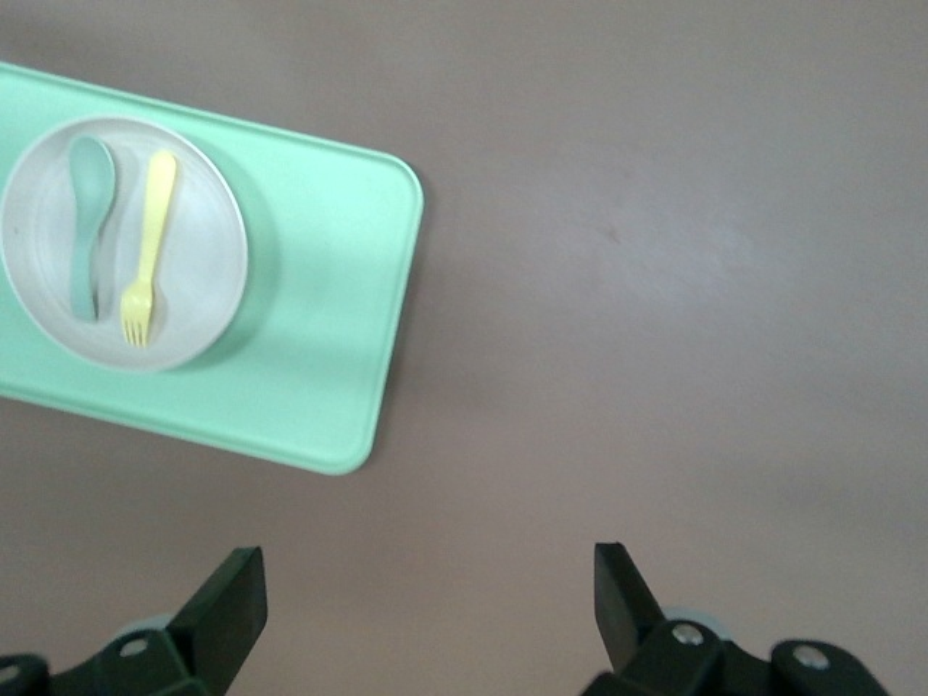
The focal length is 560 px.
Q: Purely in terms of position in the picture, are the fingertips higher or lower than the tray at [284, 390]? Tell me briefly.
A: The fingertips are lower in the picture.
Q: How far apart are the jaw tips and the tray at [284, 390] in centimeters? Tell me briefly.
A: 33.9 centimeters in a straight line.
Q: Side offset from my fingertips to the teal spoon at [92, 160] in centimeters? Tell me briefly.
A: 27.3 centimeters left, more or less.
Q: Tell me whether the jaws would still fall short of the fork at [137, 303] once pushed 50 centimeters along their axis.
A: no
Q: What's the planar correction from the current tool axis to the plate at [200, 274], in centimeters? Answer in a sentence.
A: It's 20.3 centimeters left and 8.7 centimeters up in the gripper's frame.
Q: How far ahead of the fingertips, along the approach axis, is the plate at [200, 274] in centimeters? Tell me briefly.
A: Roughly 30.4 centimeters.
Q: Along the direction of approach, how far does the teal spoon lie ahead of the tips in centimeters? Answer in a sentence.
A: That'd be 28.5 centimeters.
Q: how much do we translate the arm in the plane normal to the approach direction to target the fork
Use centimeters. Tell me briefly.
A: 25.4 centimeters left and 6.4 centimeters up, roughly.
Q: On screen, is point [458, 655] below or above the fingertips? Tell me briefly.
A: In the image, point [458, 655] is below the fingertips.
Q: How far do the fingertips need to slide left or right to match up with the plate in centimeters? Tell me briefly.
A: For the plate: 20.3 centimeters left.
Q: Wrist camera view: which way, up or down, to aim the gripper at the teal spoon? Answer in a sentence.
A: The answer is up.
